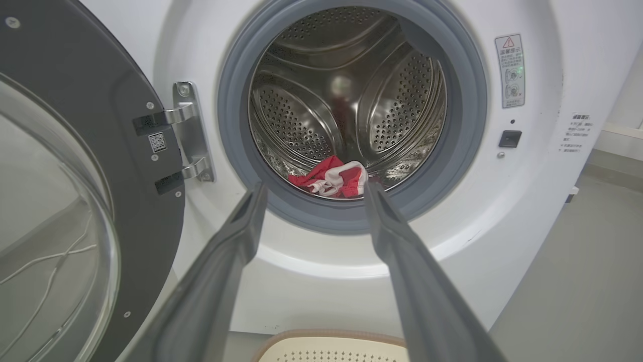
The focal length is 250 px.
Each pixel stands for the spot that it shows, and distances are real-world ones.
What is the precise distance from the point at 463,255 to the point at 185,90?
0.46m

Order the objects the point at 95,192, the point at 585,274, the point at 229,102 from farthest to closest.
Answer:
the point at 585,274 → the point at 229,102 → the point at 95,192

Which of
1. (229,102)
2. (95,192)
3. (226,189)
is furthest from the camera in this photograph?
(226,189)

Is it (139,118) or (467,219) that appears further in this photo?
(467,219)

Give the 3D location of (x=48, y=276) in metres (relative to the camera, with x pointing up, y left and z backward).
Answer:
(-0.101, 0.267, -0.228)

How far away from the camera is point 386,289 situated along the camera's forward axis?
432 mm

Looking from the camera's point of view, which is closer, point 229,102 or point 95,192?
point 95,192

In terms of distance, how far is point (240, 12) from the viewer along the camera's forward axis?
0.878ft

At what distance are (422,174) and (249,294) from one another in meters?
0.38

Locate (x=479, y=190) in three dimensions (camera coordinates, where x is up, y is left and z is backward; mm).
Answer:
(-24, -228, -348)

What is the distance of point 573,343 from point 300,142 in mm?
836

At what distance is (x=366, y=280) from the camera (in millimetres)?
423

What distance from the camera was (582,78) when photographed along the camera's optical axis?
0.25m

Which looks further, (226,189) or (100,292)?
(226,189)

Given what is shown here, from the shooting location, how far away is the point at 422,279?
6.4 cm

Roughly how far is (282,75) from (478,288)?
649 mm

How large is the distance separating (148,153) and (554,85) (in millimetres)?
458

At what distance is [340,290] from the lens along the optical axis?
0.44m

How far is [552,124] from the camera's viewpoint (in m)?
0.28

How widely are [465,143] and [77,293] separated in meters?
0.48

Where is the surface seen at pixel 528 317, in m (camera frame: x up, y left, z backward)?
(-0.354, -0.516, -0.585)

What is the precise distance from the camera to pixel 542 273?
700 millimetres

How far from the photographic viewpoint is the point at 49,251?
0.737 feet
